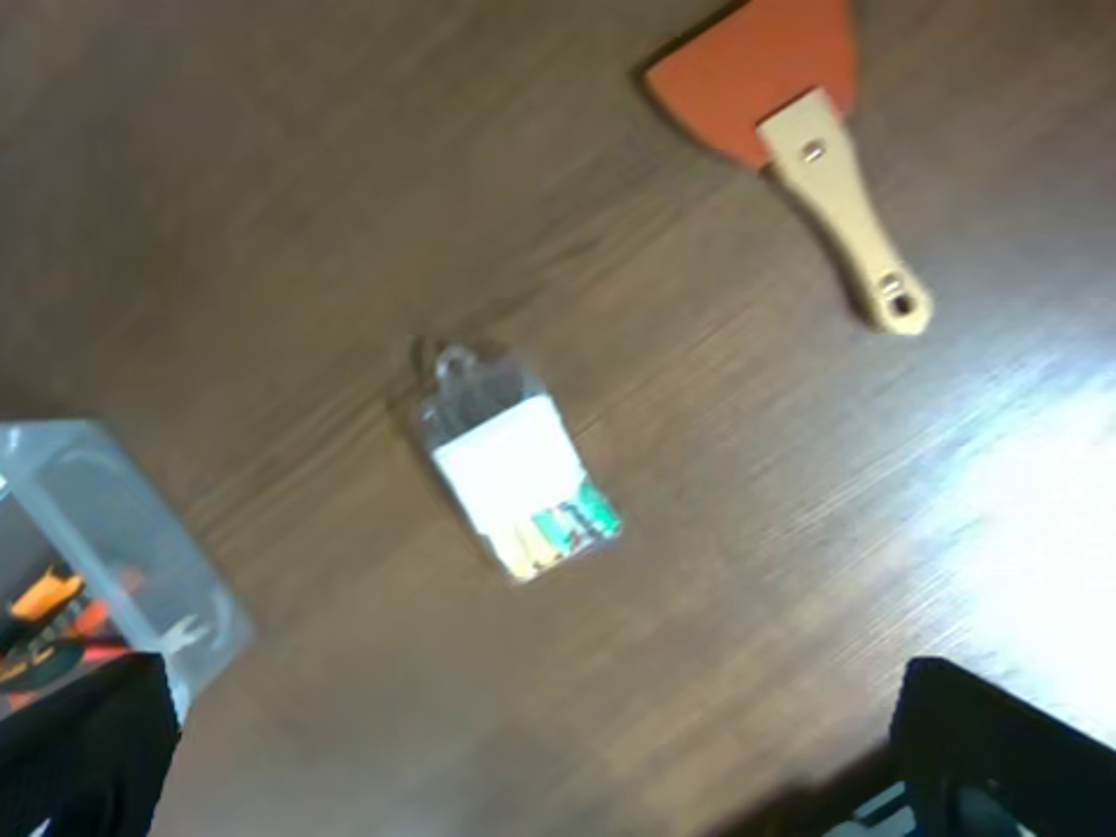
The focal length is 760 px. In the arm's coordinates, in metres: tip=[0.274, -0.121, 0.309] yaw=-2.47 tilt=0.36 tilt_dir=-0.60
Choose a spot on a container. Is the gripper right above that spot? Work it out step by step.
Container: pixel (45, 480)
Spot straight below the gripper: (591, 429)
Offset right in the image ≈ -0.257 m
Offset up in the image ≈ -0.020 m
Image right, in the arm's axes = (cos(yaw), sin(yaw)) = (cos(-2.47), sin(-2.47)) = (-0.783, -0.622)
Image up, in the arm's axes = (-sin(yaw), cos(yaw)) = (0.622, -0.783)
Move = offset right × image right + offset up × image up = -0.257 × (-0.783, -0.622) + (-0.020) × (0.622, -0.783) = (0.189, 0.176) m
Goal = tip + move = (0.274, -0.121) + (0.189, 0.176) = (0.463, 0.055) m
Distance to move = √(0.189² + 0.176²) = 0.258 m
Lined up (within 0.02 m)? 0.258 ≥ 0.02, so no
